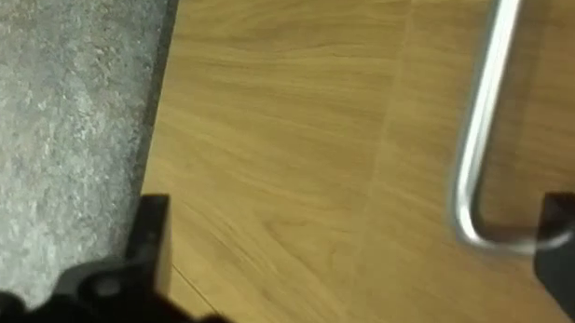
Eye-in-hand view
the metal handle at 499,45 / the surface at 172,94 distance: 65.5 centimetres.
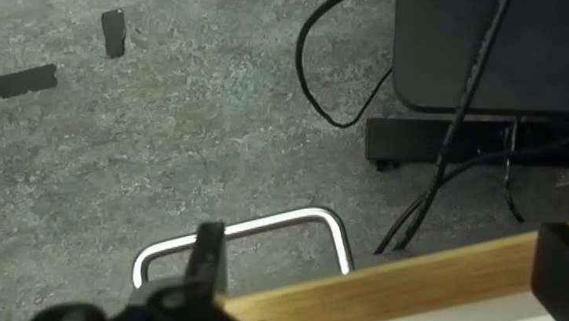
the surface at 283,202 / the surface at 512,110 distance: 77.8 centimetres.
